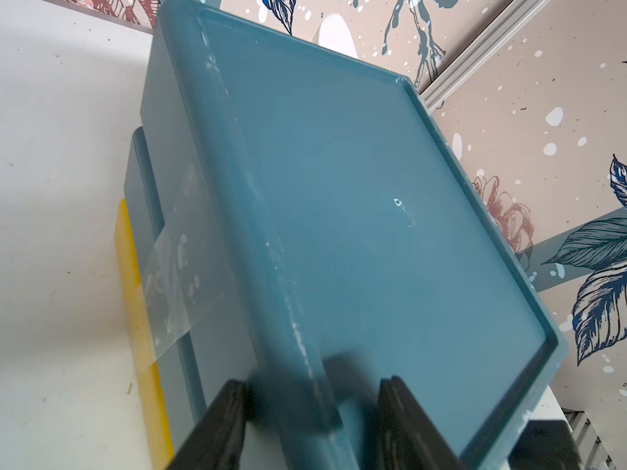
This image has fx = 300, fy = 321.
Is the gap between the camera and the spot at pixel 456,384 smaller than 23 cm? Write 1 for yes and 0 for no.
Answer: 1
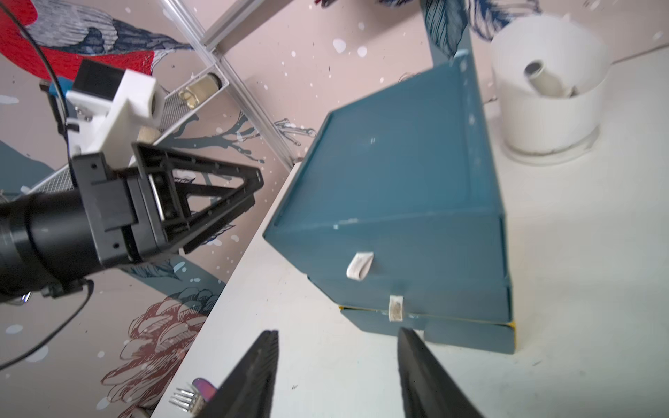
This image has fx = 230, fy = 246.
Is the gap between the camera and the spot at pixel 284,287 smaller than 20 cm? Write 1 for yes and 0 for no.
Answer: 0
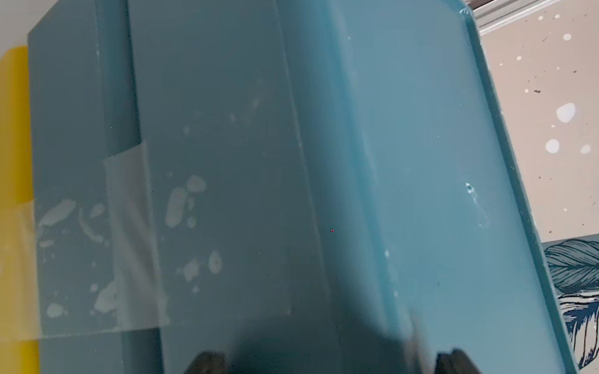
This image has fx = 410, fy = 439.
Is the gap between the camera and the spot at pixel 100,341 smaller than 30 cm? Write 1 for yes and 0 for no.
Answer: 1
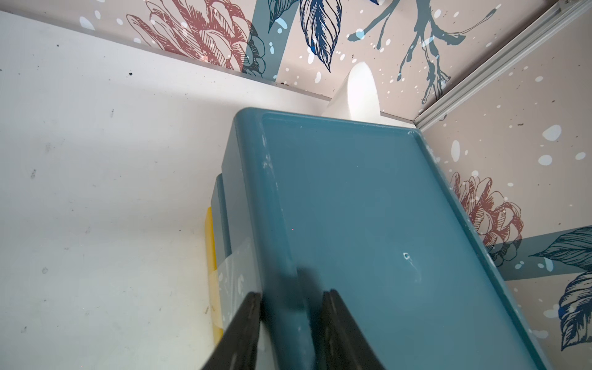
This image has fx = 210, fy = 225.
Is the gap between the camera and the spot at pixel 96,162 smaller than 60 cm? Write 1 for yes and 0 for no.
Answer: 1
